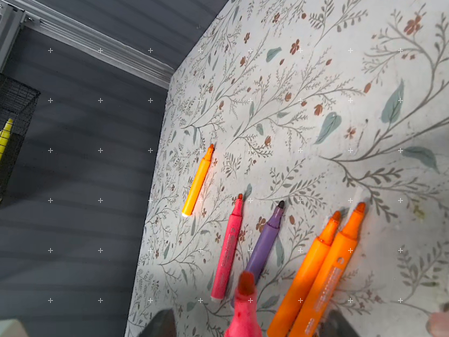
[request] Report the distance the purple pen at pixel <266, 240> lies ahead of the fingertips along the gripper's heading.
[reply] About 15.3 cm.
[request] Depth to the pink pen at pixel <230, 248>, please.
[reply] Estimated at 32.6 cm.
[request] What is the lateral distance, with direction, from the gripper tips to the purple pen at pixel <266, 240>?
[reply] Around 1.9 cm to the right.
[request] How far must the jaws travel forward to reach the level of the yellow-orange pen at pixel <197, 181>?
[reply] Roughly 32.7 cm.
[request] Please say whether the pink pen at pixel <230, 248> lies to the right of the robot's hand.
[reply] Nope.
